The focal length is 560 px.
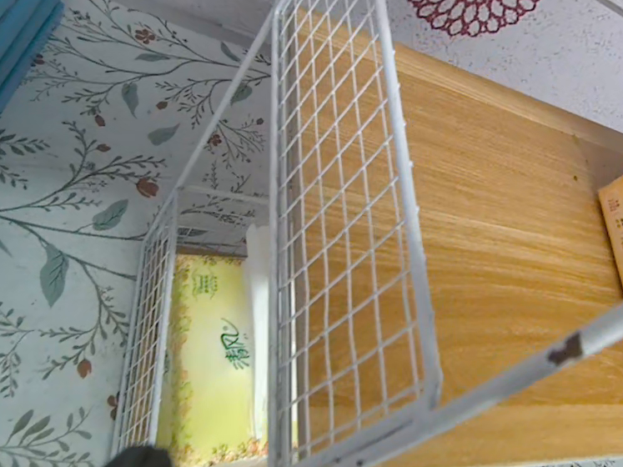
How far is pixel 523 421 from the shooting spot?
21.0cm

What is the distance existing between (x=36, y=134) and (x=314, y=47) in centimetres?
30.0

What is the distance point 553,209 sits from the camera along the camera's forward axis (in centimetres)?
27.5

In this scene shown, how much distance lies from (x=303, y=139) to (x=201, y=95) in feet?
1.125

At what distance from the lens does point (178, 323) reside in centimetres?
37.9

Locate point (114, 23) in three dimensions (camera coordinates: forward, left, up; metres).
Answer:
(0.536, 0.169, 0.178)

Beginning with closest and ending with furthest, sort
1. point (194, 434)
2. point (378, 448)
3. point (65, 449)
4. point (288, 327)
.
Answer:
point (378, 448)
point (288, 327)
point (194, 434)
point (65, 449)

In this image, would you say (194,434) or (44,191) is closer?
(194,434)

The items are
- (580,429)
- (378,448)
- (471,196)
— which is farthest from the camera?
(471,196)

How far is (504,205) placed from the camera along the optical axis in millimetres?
260

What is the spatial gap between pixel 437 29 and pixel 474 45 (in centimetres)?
5.4

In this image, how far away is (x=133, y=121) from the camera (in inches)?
19.76

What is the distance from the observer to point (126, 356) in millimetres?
419

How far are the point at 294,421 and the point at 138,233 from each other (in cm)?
31.1

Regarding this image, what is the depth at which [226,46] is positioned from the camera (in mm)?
582

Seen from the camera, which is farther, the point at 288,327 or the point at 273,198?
the point at 273,198

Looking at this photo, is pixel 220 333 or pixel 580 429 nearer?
pixel 580 429

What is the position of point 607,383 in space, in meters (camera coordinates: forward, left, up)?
(0.237, -0.132, -0.064)

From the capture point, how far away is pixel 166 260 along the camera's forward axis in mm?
384

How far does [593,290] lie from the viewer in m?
0.261

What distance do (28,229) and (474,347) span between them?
33.3cm

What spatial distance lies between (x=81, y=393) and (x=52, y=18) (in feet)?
0.883

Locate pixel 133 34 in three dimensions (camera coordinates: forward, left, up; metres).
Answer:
(0.539, 0.154, 0.171)
